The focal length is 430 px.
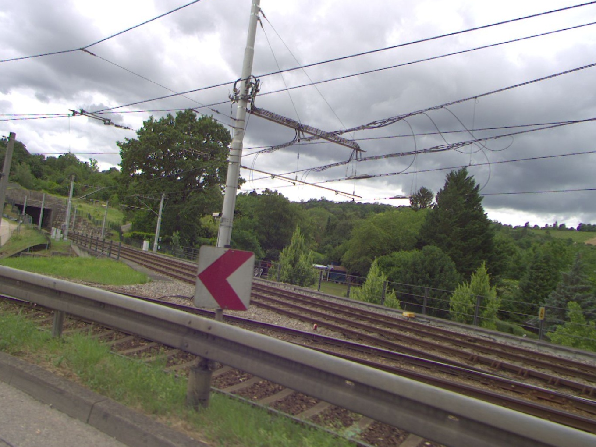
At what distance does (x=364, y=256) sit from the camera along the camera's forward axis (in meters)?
63.3

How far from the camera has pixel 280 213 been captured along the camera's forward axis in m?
69.0

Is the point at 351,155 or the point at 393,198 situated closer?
the point at 393,198

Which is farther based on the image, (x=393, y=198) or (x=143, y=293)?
(x=393, y=198)

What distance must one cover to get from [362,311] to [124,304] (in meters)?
9.79

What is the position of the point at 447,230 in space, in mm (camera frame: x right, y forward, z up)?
(21799, 65077, -1054)

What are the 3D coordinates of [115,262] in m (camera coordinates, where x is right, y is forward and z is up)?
(-10.51, 24.26, -2.18)

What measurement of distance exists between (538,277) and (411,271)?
17.6 metres

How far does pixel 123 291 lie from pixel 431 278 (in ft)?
147

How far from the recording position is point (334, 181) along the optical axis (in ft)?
48.5

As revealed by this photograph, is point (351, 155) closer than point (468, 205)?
Yes

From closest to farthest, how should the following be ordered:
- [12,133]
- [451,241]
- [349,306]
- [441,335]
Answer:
[441,335], [349,306], [12,133], [451,241]

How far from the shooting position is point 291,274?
1660 inches

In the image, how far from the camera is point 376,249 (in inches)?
2441

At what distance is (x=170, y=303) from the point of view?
13.2m

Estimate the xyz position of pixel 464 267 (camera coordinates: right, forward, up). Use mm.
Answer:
(23125, 61775, -5931)

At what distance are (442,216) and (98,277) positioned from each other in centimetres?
5685

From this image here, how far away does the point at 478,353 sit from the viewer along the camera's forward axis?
468 inches

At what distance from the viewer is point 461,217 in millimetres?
65171

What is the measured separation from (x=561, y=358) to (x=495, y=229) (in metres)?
57.7

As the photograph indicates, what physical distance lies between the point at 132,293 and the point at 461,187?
60985mm

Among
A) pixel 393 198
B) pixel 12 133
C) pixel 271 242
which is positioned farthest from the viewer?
pixel 271 242

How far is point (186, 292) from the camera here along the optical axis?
16.5 m
